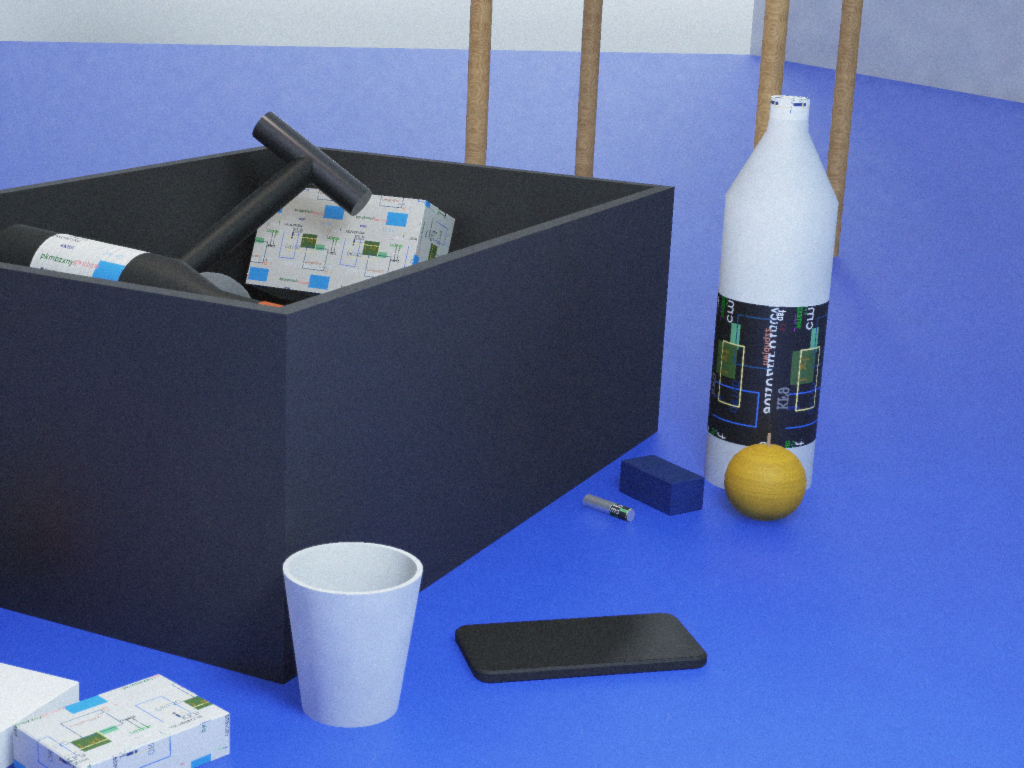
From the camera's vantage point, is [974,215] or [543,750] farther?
[974,215]

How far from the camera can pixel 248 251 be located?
154.4cm

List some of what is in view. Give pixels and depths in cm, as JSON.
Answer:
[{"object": "phone", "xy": [578, 647], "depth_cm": 101.0}, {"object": "box", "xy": [343, 243], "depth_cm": 146.5}]

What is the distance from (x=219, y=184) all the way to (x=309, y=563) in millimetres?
631

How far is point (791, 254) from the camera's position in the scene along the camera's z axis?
1274 mm

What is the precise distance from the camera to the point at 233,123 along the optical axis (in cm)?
353.7

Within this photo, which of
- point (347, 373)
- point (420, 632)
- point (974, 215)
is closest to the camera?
point (347, 373)

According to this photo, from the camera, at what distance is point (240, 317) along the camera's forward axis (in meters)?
0.917

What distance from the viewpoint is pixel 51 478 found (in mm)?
1006

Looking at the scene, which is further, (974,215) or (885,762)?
(974,215)

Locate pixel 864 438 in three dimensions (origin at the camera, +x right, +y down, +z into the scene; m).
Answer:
(0.317, 0.049, 1.492)

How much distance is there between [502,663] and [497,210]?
1.974ft

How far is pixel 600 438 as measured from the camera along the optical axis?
1360mm

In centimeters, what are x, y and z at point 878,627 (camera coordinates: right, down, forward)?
(23.9, 15.8, 108.1)

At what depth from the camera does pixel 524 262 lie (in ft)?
3.845

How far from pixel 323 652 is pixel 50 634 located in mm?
214

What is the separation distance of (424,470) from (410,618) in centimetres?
18.3

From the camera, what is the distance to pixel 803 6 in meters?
5.976
